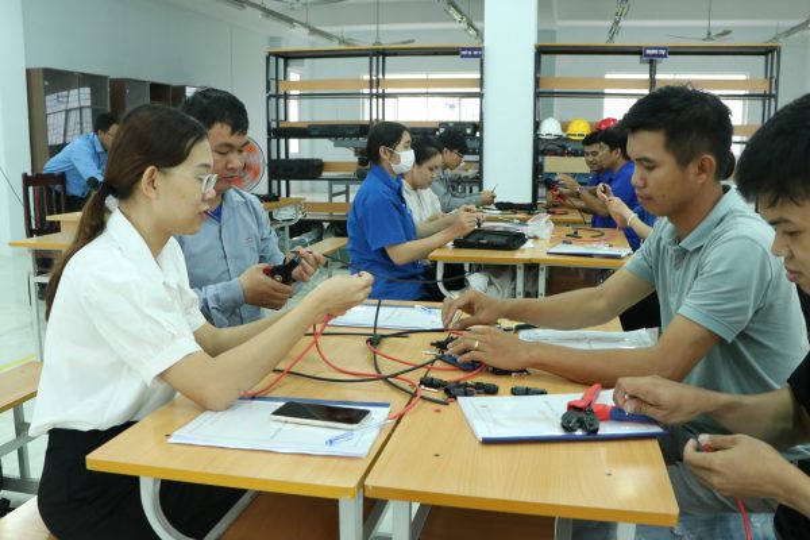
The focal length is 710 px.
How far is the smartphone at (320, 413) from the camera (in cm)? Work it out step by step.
Edges: (272, 411), (365, 419)
Physical size across the line of sight ≈ 17.6 cm
Size in pixels = sqrt((365 - 272)^2 + (419 - 411)^2) = 93 px
Depth = focal length * physical size / size in pixels = 710 * 17.6 / 93 = 134.4 cm
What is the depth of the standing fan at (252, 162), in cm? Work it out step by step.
Edges: (255, 141), (244, 190)
Physical size across the line of sight ≈ 17.8 cm
Size in pixels = sqrt((255 - 244)^2 + (190 - 141)^2) = 50 px
Depth = focal length * physical size / size in pixels = 710 * 17.8 / 50 = 252.8 cm
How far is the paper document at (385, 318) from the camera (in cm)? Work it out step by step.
Edges: (330, 320), (442, 325)
Physical size across the line of sight ≈ 34.5 cm
Size in pixels = sqrt((442 - 330)^2 + (325 - 320)^2) = 112 px
Depth = focal length * physical size / size in pixels = 710 * 34.5 / 112 = 218.7 cm
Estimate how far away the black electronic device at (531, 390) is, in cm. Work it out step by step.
Edges: (510, 390), (546, 390)
Physical size across the line of sight ≈ 7.7 cm
Size in pixels = 546 - 510 = 36 px
Depth = focal length * physical size / size in pixels = 710 * 7.7 / 36 = 151.9 cm
